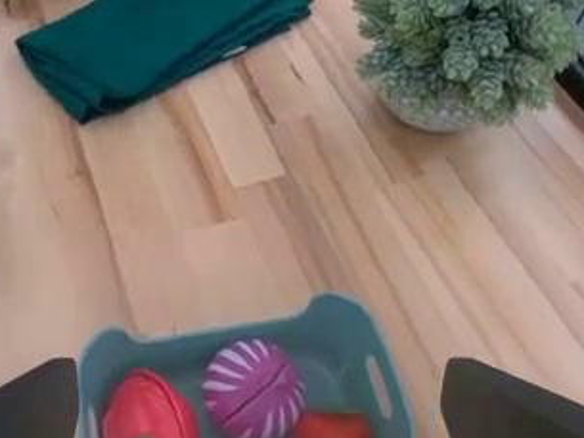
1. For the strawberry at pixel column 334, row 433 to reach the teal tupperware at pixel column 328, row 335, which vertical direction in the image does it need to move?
up
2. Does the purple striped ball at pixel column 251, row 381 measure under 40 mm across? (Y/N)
N
